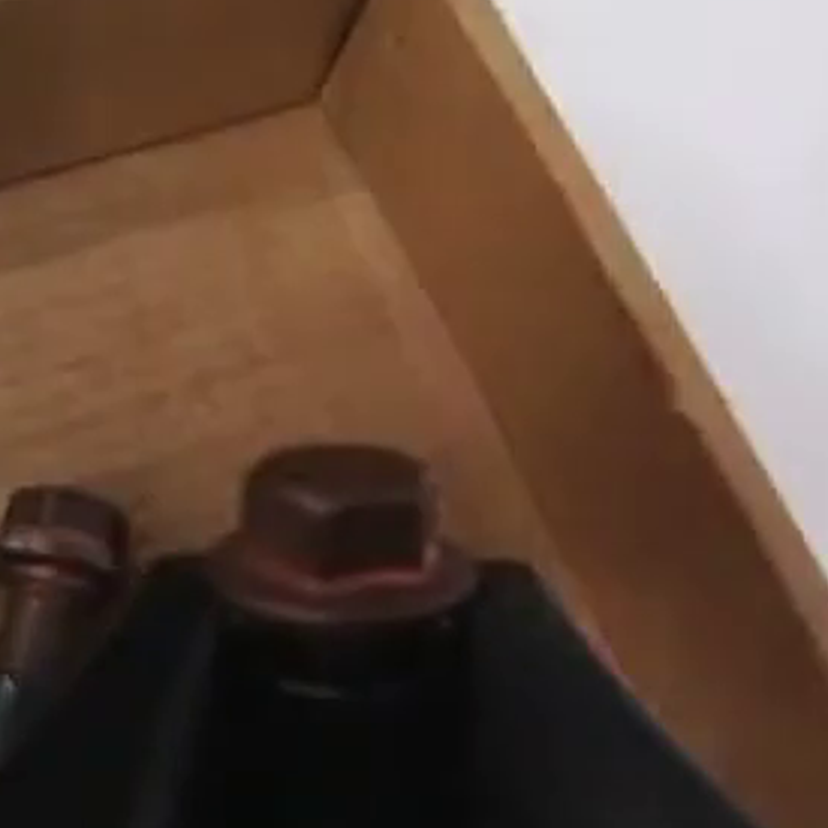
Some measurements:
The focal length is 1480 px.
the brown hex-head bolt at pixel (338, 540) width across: 1.5cm
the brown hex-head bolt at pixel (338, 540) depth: 10.0cm
